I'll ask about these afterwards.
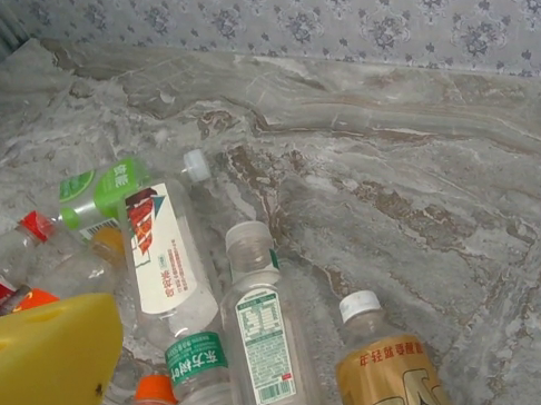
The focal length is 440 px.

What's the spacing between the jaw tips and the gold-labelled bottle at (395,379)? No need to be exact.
208 millimetres

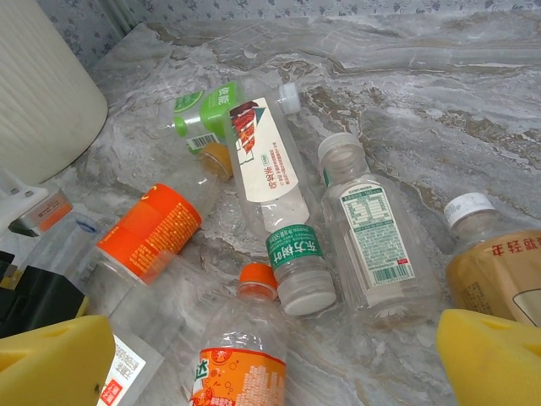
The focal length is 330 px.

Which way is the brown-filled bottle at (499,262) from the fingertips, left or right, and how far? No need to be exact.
right: 127 millimetres

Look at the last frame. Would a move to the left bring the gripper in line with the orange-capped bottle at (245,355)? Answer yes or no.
yes

